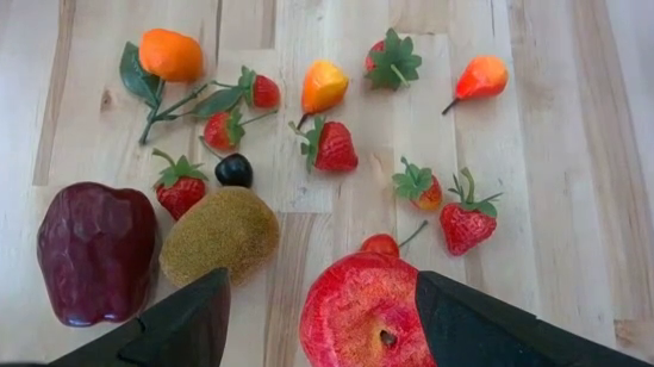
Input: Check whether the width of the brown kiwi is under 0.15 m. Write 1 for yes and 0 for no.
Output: 1
